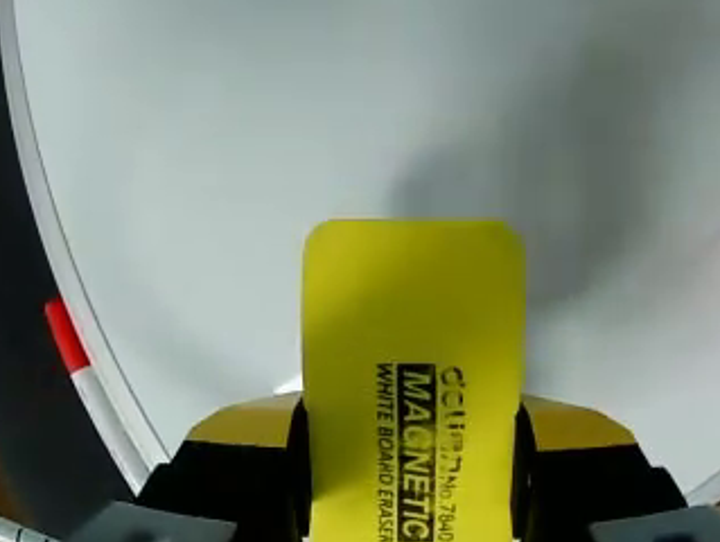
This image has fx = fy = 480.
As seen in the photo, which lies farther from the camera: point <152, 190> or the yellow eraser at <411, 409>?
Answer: point <152, 190>
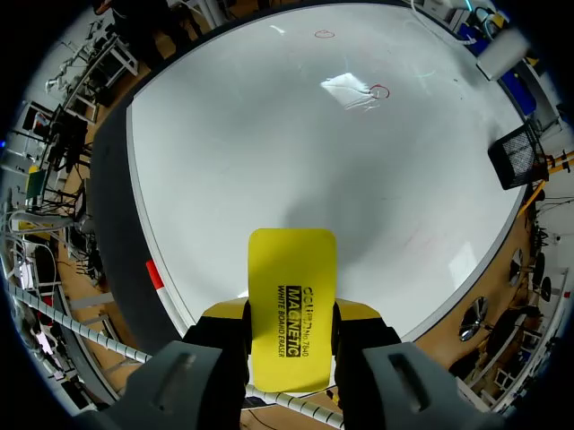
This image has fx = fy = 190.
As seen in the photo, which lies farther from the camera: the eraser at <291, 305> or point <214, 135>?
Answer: point <214, 135>
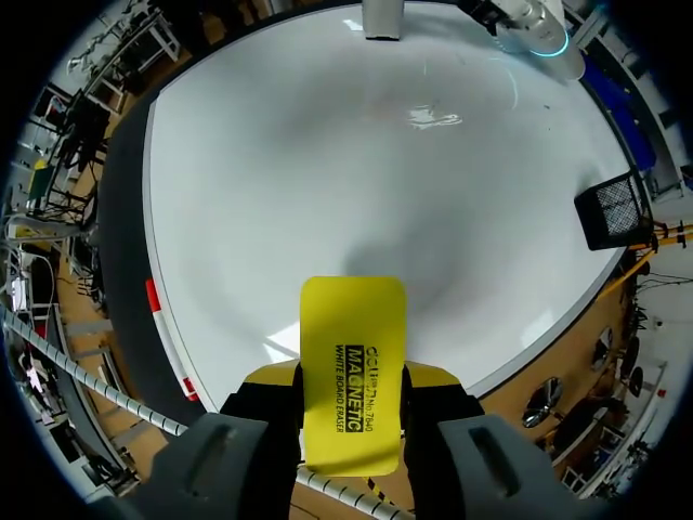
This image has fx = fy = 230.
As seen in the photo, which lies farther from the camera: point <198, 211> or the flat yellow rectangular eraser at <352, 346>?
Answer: point <198, 211>
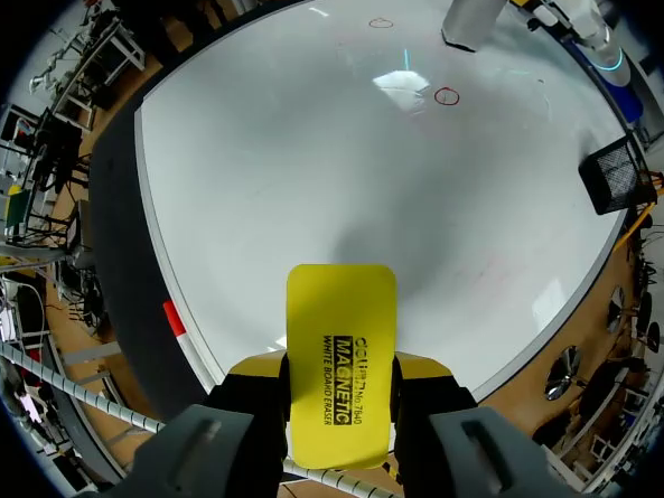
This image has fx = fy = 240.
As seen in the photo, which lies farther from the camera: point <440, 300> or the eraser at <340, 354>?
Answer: point <440, 300>
